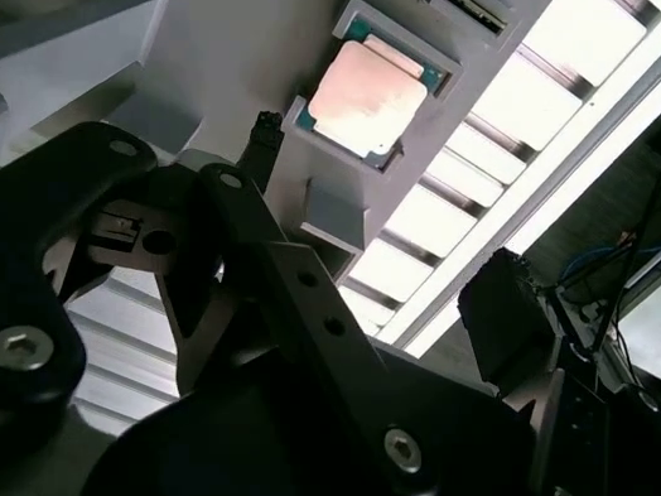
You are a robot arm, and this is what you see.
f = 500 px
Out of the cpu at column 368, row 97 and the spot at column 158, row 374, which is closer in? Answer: the cpu at column 368, row 97
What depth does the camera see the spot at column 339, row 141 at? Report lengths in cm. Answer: 23.3 centimetres
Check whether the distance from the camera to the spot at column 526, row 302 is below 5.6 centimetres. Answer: no
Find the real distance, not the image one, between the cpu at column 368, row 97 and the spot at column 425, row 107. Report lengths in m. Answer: 0.032 metres
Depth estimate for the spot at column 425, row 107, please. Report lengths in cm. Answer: 23.5 centimetres
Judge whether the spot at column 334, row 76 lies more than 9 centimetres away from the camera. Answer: yes
